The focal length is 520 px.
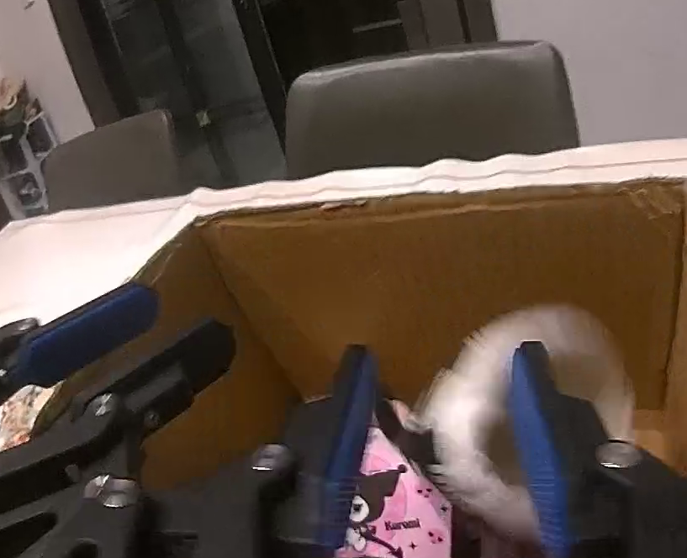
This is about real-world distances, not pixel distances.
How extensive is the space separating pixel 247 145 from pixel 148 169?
110.8 centimetres

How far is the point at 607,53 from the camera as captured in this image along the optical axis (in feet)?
3.54

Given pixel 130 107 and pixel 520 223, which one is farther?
pixel 130 107

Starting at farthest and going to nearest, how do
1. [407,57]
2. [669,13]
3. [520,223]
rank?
[669,13] > [407,57] > [520,223]

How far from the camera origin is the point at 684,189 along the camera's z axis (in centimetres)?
15.4

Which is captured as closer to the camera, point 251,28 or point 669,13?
point 669,13

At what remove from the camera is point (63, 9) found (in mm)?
1589

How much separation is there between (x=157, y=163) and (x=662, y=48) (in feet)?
3.84

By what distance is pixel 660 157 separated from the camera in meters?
0.43

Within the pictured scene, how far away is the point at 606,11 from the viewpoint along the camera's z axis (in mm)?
1012

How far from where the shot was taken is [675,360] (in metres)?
0.20

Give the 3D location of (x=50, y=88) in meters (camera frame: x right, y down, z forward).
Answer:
(-1.271, -0.735, 1.824)

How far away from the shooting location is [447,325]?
9.45 inches

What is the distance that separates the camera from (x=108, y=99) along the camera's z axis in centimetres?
184.8

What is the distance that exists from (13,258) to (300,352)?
0.77 metres

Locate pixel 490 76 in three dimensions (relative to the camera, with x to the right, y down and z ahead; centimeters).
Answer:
(15.8, -22.2, 52.2)

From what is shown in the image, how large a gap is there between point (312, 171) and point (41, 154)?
5.902 ft

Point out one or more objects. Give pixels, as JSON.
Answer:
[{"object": "pink printed pouch", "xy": [391, 509]}]
